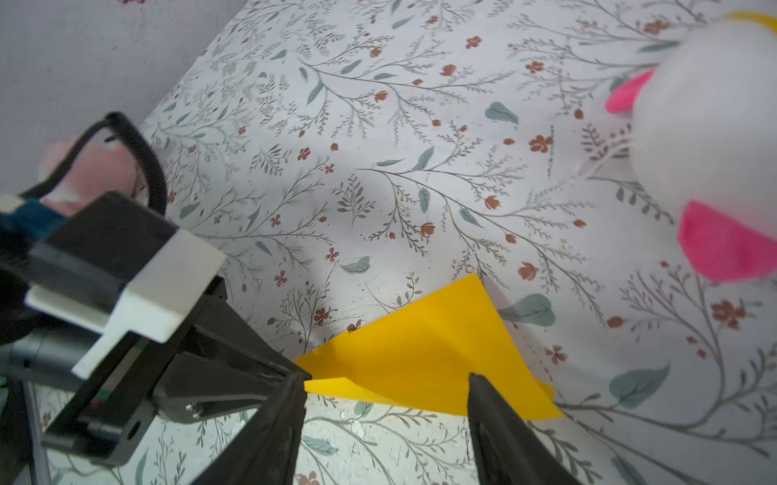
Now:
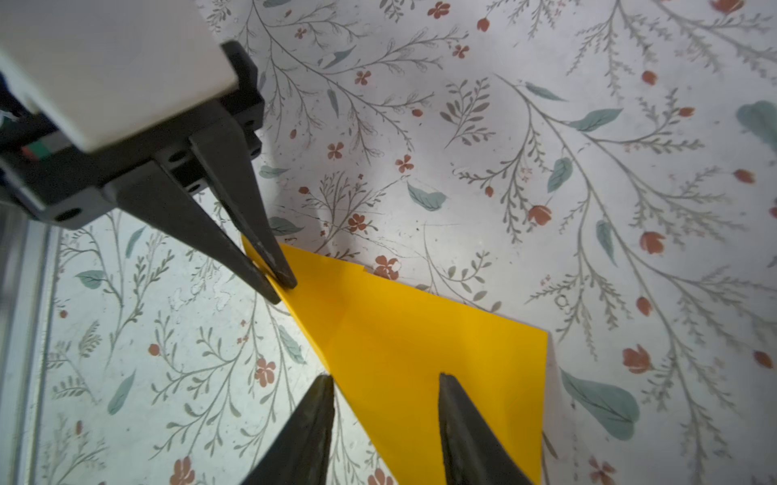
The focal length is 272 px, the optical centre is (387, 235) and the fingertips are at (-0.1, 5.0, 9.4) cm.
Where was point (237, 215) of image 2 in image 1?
[248, 353]
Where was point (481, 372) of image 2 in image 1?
[453, 340]
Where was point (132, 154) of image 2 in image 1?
[163, 359]
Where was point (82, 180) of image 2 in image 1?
[138, 397]
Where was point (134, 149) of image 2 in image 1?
[163, 354]
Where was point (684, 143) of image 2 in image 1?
[473, 143]
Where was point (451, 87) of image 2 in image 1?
[335, 191]
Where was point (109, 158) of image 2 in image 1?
[150, 370]
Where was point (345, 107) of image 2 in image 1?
[273, 245]
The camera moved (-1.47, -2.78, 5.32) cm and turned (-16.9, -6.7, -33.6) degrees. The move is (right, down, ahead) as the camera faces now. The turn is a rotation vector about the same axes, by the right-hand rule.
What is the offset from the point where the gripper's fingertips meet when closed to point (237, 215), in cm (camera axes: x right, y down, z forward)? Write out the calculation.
Same point in image 1: (248, 353)
Lens distortion: small, but non-square pixels can throw off triangulation
Depth by eye ~ 12.5 cm
Right of the camera = (x - centre x) * depth / focal length = (237 - 387) * 12.5 / 272 = -6.9 cm
Down from the camera = (y - centre y) * depth / focal length = (215 - 235) * 12.5 / 272 = -0.9 cm
Offset = (right, down, depth) - fingertips = (-6.9, -0.9, 12.5) - (-0.1, 5.0, 9.4) = (-6.8, -5.9, 3.1) cm
Between the fingers? no
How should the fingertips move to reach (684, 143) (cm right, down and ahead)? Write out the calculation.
Same point in image 1: (473, 143)
Lens distortion: small, but non-square pixels can throw off triangulation
Depth by eye ~ 14.8 cm
Right of the camera ~ 16.2 cm
Down from the camera ~ -4.7 cm
Offset = (right, down, depth) - fingertips = (16.2, -4.7, 14.8) - (-0.1, 5.0, 9.4) = (16.3, -9.7, 5.4) cm
Between the fingers? no
